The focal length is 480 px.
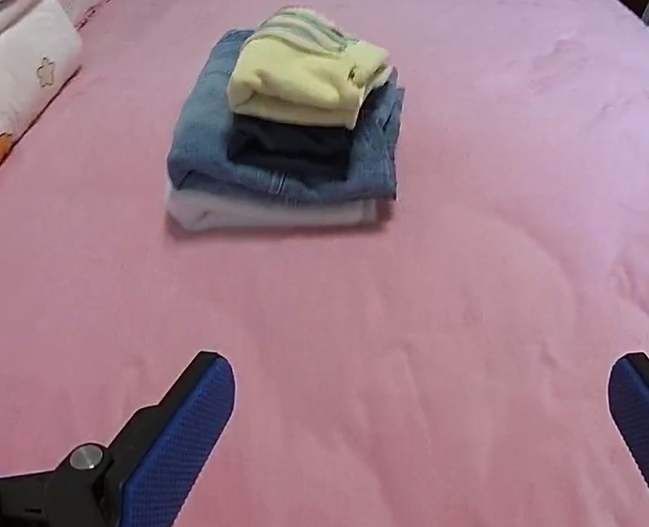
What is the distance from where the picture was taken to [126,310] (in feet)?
1.74

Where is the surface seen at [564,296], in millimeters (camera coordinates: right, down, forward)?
(267, 41, 491)

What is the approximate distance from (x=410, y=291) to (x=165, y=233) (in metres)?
0.33

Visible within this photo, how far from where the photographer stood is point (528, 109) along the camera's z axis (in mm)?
740

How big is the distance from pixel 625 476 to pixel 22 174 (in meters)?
0.96

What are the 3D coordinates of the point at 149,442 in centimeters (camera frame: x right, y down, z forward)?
(-3.7, 3.6, 8.8)

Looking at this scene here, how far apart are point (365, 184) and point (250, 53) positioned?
0.20m

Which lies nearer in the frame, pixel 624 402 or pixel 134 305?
pixel 624 402

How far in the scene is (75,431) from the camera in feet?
1.41

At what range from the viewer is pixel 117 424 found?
438mm

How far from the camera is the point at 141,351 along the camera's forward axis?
0.49m

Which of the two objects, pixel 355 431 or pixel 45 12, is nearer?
pixel 355 431

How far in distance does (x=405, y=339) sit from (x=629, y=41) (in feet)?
3.38

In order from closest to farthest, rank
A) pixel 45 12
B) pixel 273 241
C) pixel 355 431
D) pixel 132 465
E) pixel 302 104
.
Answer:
pixel 132 465
pixel 355 431
pixel 302 104
pixel 273 241
pixel 45 12

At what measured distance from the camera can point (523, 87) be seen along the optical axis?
2.602 feet

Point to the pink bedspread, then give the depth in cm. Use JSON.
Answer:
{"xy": [495, 319], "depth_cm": 48.3}

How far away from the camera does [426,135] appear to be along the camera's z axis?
0.71m

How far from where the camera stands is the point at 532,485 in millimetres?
365
